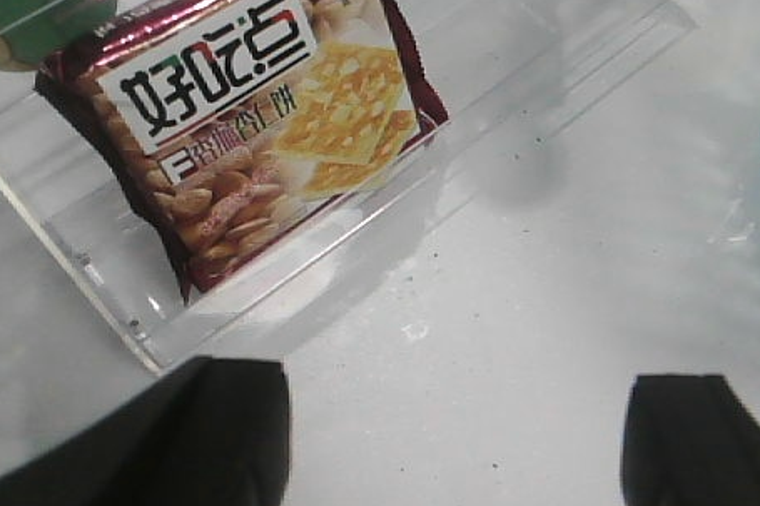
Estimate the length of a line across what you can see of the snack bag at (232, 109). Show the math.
True span ≈ 13.4 cm
Edge pixels: (118, 178), (397, 11)
Apparent span = √((397 - 118)² + (178 - 11)²) = 325 px
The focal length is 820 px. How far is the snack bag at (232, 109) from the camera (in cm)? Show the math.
Distance from the camera = focal length × true span / apparent span = 820 × 13.4 / 325 = 33.8 cm
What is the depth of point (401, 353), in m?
0.362
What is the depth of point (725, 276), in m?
0.384
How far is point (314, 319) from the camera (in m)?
0.370
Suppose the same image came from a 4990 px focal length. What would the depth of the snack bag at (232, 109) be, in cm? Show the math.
Distance from the camera = focal length × true span / apparent span = 4990 × 13.4 / 325 = 205.7 cm
